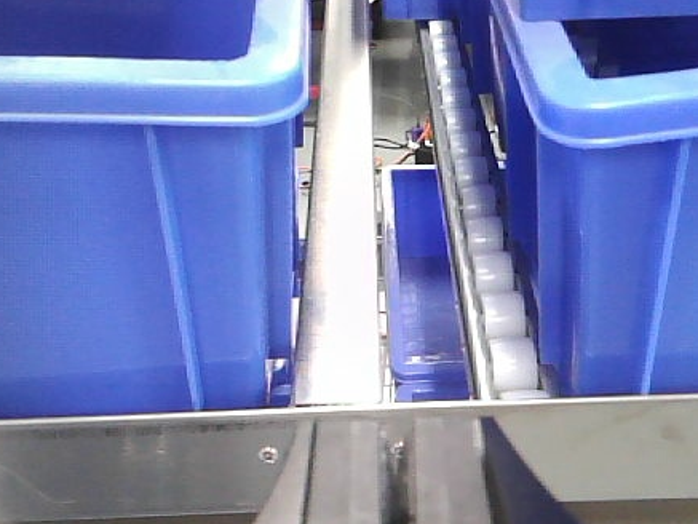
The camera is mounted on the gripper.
**Is the steel divider strip near (337, 189) in front of the steel cross rail near (67, 478), as seen from the camera? Format: JSON**
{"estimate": false}

